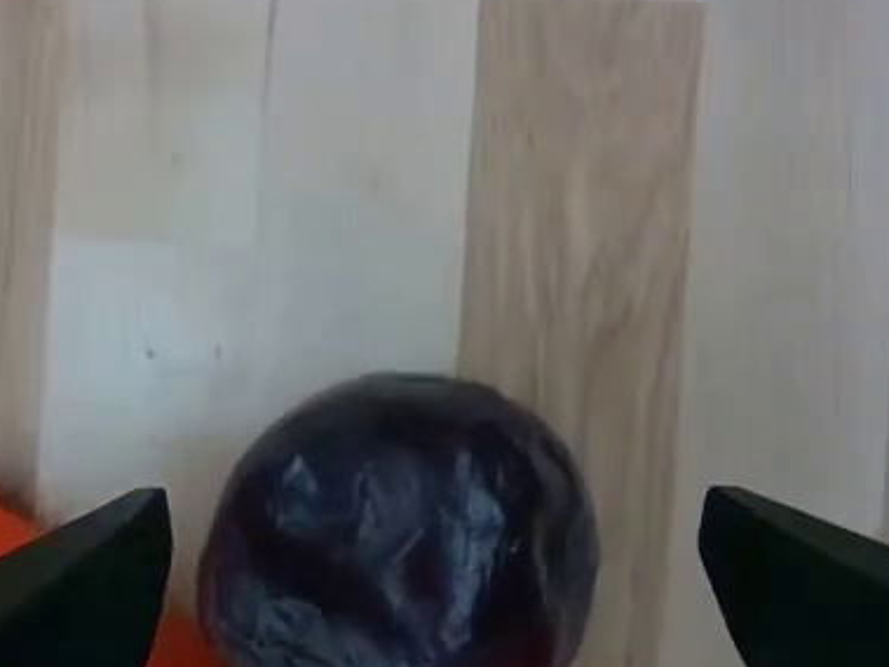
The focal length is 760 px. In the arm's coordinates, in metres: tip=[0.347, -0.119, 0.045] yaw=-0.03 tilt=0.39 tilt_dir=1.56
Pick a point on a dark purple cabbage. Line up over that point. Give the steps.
Dark purple cabbage: pixel (397, 567)
Going straight down, the gripper lands at: (433, 522)
Gap right in the picture ~ -0.006 m
Gap up in the picture ~ -0.007 m
Picture right, in the arm's axes = (cos(yaw), sin(yaw)) = (cos(-0.03), sin(-0.03)) = (1.000, -0.030)
Picture up, in the arm's axes = (-sin(yaw), cos(yaw)) = (0.030, 1.000)
Move = gap right * picture right + gap up * picture up = -0.006 * (1.000, -0.030) + (-0.007) * (0.030, 1.000) = (-0.006, -0.007) m
Goal = tip + move = (0.347, -0.119) + (-0.006, -0.007) = (0.341, -0.126) m
Distance to move = sqrt((-0.006)**2 + (-0.007)**2) = 0.009 m
Lined up before moving (within 0.02 m)? 0.009 < 0.02, so yes
